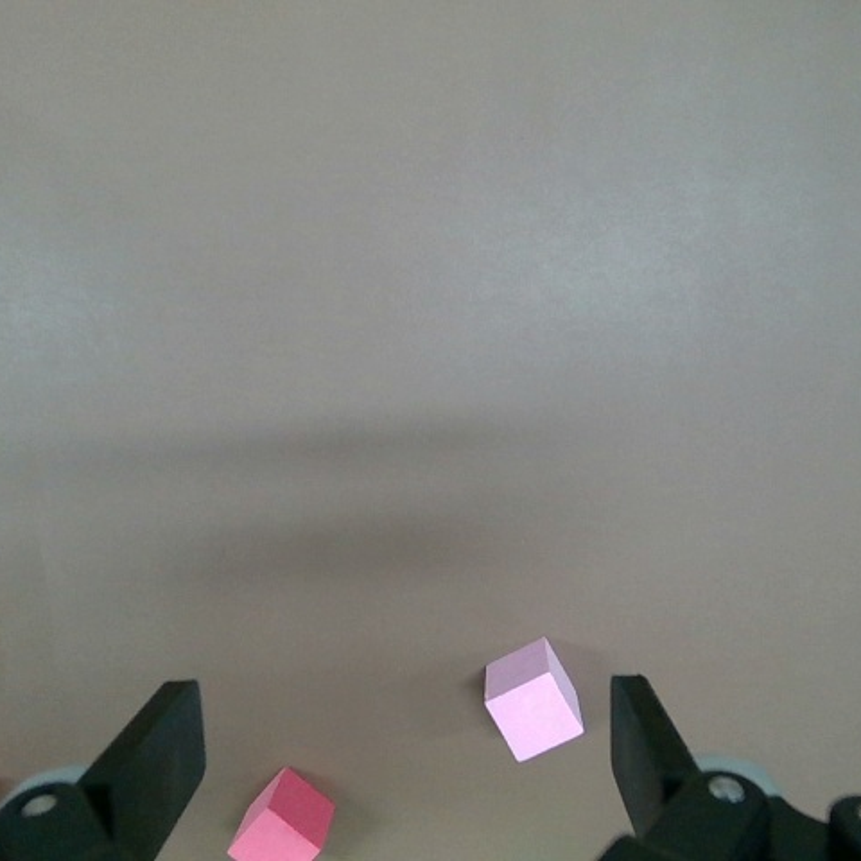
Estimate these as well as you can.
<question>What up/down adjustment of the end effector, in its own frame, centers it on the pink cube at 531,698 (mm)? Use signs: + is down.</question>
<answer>196</answer>
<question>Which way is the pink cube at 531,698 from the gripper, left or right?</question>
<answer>right</answer>
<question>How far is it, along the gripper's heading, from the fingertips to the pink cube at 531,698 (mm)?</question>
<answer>367</answer>
